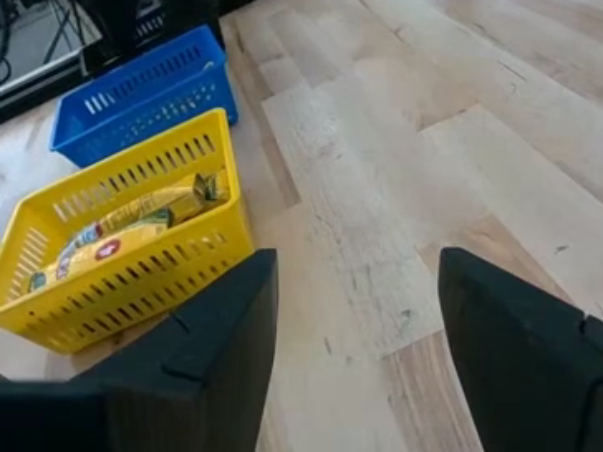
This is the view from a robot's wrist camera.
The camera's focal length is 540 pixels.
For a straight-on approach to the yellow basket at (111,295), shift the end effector 11.9 cm left and 10.4 cm down.
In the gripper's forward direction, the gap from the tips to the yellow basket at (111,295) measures 15.0 cm.
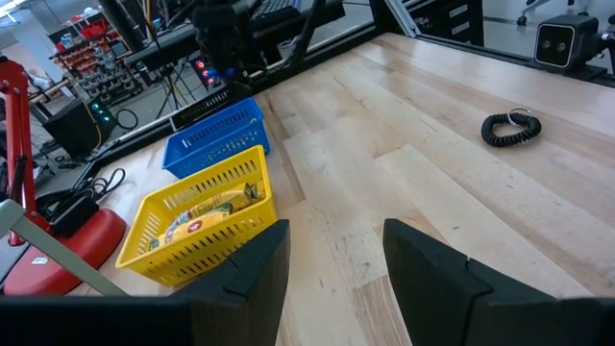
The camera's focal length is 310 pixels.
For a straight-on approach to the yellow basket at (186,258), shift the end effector 12.5 cm left and 11.4 cm down.
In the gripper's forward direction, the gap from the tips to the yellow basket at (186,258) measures 14.6 cm.
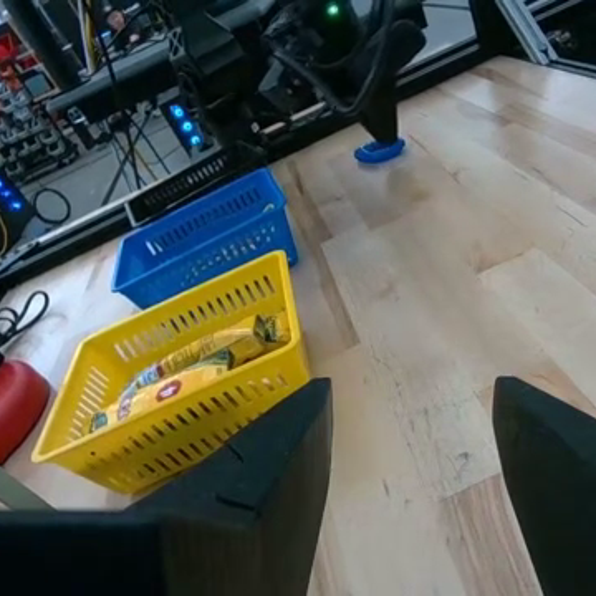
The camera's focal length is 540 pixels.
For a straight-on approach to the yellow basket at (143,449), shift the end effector 13.1 cm left and 11.6 cm down.
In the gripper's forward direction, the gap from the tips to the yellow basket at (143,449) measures 14.5 cm.
